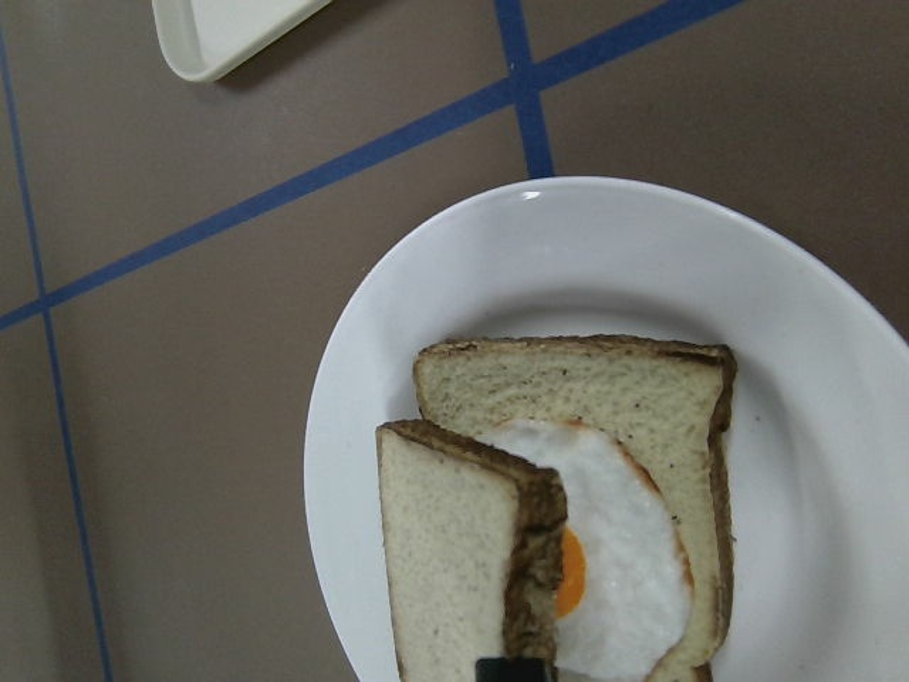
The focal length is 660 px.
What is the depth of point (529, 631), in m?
0.134
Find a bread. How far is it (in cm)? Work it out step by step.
Pixel: (475, 515)
Endpoints: (469, 438), (483, 656)
Span in the image = sqrt((483 - 469)**2 + (656 - 438)**2) = 218 px
Real span ~ 4.6 cm
Distance from the camera = focal length * real span / span in the image = 660 * 4.6 / 218 = 13.9 cm
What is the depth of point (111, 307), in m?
0.418
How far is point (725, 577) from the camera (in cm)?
19.4
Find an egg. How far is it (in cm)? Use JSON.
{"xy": [622, 600], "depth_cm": 20.0}
